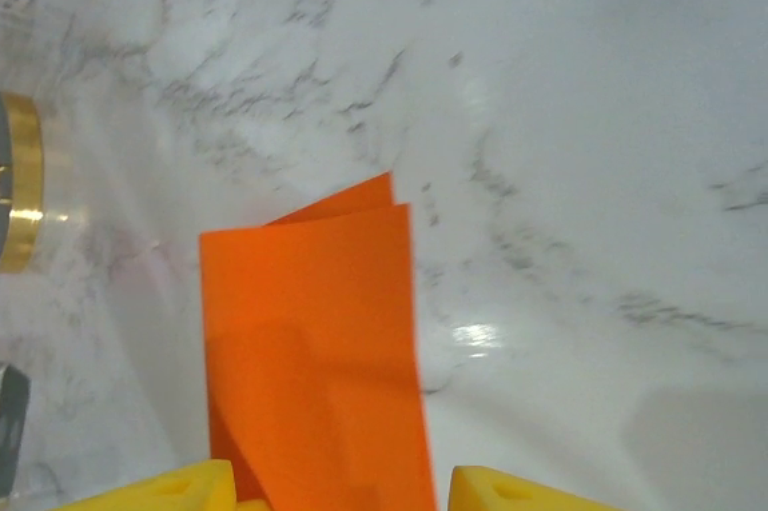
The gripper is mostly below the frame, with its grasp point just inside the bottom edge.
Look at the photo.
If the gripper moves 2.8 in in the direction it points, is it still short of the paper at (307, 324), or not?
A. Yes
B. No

A. Yes

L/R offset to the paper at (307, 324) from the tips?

left: 0.5 in

